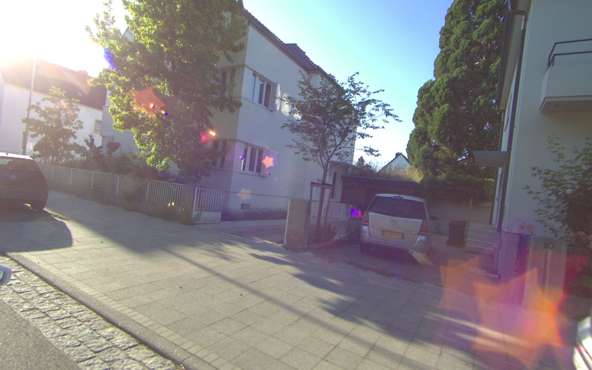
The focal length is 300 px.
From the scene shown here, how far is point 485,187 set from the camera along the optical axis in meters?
17.4

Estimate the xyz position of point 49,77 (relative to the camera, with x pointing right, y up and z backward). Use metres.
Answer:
(-26.17, 11.77, -32.15)

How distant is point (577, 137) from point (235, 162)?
34.1 ft

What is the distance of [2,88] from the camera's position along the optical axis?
27375mm

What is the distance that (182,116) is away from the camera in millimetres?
9237

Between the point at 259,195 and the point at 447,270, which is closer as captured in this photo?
the point at 447,270

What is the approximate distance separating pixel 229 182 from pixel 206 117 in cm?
275

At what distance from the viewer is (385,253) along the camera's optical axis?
27.6 ft

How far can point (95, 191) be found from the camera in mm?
12379

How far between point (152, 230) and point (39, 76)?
115 ft

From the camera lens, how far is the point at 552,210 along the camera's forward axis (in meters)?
7.00

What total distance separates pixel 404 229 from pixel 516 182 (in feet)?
9.98

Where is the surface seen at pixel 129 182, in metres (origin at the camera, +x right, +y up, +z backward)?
(-6.14, 0.36, -11.08)

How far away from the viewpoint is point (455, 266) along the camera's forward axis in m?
7.78

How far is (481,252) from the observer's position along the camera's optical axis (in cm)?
1049

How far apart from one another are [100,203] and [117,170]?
1685mm

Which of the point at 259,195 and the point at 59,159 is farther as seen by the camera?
the point at 59,159

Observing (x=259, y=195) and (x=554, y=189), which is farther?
(x=259, y=195)

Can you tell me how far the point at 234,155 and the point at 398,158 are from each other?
58976 millimetres

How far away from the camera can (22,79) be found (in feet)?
95.5

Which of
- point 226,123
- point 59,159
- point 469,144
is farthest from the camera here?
point 469,144

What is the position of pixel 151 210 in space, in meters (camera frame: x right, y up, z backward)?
(-4.93, -0.56, -10.26)

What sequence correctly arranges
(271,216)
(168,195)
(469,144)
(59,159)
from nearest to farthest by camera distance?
(168,195) → (271,216) → (59,159) → (469,144)
